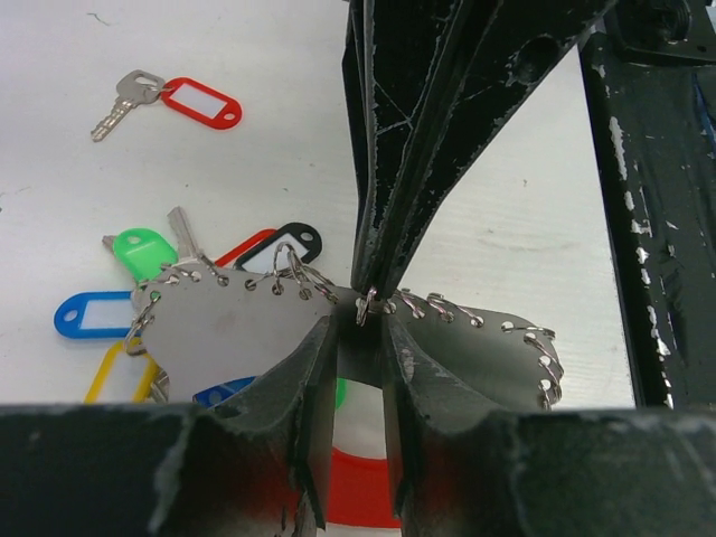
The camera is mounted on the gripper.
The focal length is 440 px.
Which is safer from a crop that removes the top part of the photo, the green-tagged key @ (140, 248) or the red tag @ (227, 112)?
The green-tagged key
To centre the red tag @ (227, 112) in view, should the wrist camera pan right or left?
Left
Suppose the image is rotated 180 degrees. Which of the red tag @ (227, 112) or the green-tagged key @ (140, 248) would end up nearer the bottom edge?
The red tag
